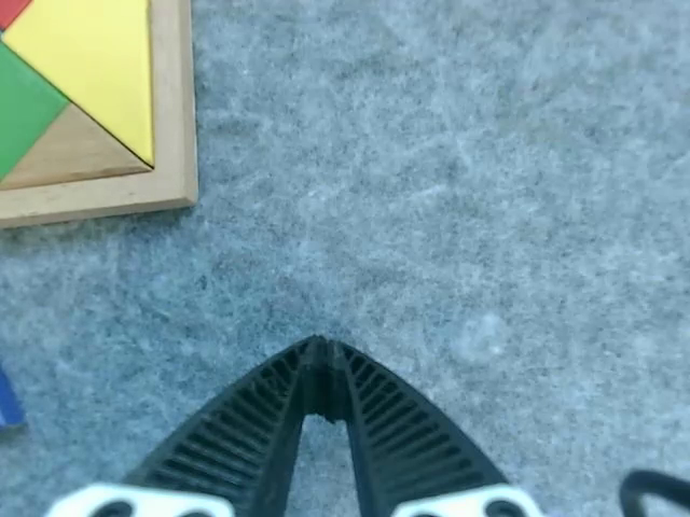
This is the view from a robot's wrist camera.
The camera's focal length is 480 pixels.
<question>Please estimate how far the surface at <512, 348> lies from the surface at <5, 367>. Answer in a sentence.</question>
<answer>The straight-line distance between the surface at <512, 348> and the surface at <5, 367> is 0.149 meters.</answer>
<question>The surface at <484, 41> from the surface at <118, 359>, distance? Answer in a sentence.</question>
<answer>The 3D distance between the surface at <484, 41> and the surface at <118, 359> comes to 0.144 meters.</answer>
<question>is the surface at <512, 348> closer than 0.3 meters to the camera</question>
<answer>Yes</answer>
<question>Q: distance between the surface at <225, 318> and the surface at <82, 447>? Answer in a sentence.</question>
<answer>The distance from the surface at <225, 318> to the surface at <82, 447> is 0.055 meters.</answer>
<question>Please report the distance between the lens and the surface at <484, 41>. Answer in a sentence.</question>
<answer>In this image, the depth of the surface at <484, 41> is roughly 0.147 meters.</answer>
